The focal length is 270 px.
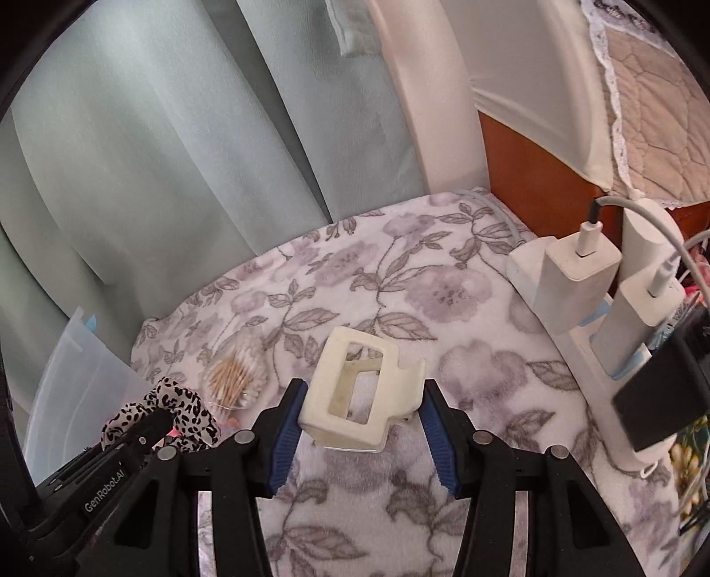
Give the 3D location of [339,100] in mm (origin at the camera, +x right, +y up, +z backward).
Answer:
(-21, 216, -216)

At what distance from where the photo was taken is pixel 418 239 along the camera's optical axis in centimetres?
27.6

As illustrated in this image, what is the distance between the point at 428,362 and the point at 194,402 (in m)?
0.172

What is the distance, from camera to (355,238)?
320 mm

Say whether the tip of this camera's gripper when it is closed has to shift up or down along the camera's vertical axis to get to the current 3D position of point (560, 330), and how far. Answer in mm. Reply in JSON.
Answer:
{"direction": "up", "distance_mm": 26}

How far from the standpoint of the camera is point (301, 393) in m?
0.108

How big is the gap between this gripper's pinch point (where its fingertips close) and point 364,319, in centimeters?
10.9

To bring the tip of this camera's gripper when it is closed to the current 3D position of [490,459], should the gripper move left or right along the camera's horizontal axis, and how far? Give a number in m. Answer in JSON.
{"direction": "right", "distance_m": 0.036}

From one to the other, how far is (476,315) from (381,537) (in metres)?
0.168

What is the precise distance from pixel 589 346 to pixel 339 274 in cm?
23.9

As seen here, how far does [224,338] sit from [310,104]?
11.03 inches

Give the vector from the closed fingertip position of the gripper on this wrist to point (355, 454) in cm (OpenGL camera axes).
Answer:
(-0.4, -5.7, -3.4)

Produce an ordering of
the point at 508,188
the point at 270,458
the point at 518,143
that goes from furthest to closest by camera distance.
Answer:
the point at 508,188, the point at 518,143, the point at 270,458

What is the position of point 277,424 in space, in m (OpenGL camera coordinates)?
(-0.028, -0.038, -0.083)

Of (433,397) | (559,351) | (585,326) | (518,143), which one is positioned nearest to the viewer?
(433,397)

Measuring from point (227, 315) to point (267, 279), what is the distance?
0.073 m

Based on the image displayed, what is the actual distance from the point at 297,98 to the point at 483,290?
250 millimetres

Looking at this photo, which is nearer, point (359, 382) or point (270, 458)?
point (270, 458)

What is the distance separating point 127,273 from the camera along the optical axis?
31.1cm

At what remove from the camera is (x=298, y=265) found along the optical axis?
0.329m

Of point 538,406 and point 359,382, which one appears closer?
point 538,406

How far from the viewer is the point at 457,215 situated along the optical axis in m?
0.279

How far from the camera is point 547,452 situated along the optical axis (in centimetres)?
6.3

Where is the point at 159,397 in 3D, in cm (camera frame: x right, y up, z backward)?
(-14.5, -6.1, -15.2)

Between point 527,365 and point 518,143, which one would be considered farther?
point 518,143

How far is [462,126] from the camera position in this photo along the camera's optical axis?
26.4 cm

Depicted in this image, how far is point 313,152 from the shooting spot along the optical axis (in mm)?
256
